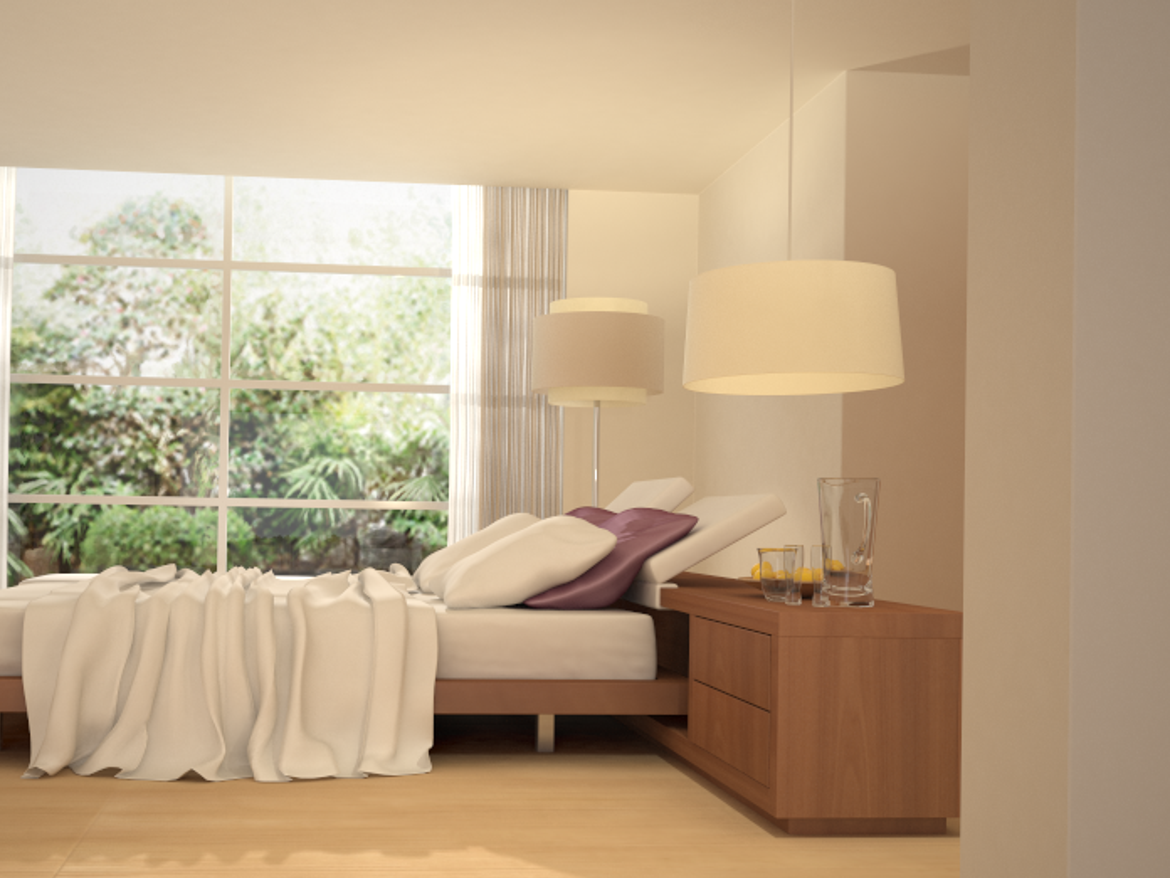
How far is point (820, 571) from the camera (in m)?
3.765
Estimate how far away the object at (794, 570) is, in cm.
387.6
